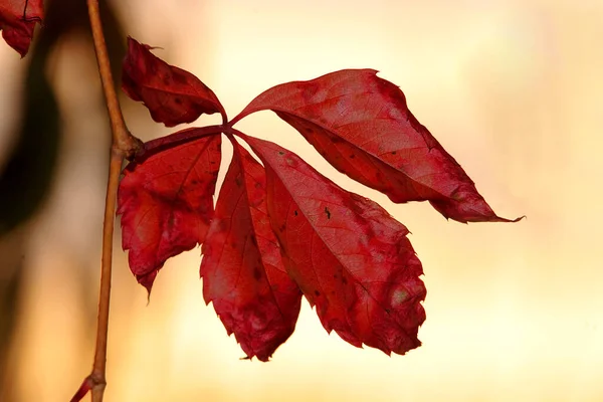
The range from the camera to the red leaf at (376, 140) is twelve inches.
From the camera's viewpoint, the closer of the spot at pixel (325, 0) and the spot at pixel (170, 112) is the spot at pixel (170, 112).
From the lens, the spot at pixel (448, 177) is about eleven inches away.
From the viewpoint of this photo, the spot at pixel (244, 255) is twelve inches away.
